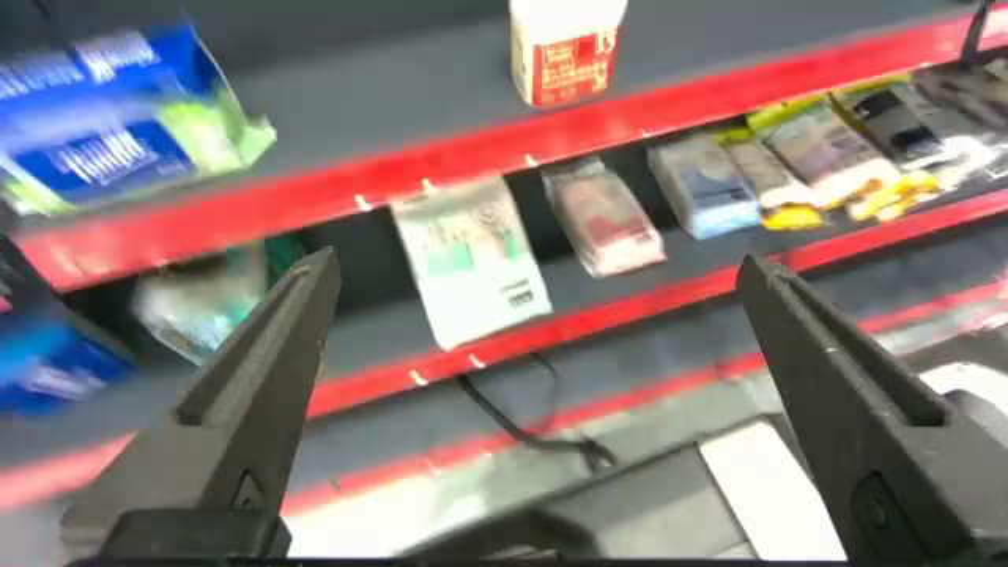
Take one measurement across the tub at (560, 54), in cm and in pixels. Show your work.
Physical size: about 8.5 cm
Opposite edges: (511, 54), (616, 54)
Size in the image = 616 - 511 = 105 px
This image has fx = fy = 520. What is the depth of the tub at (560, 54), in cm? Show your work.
Distance from the camera = focal length * physical size / size in the image = 520 * 8.5 / 105 = 42.1 cm
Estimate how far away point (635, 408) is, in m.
1.110
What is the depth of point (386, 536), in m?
1.044
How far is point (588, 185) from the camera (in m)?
0.856
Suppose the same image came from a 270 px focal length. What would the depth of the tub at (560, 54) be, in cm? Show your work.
Distance from the camera = focal length * physical size / size in the image = 270 * 8.5 / 105 = 21.9 cm
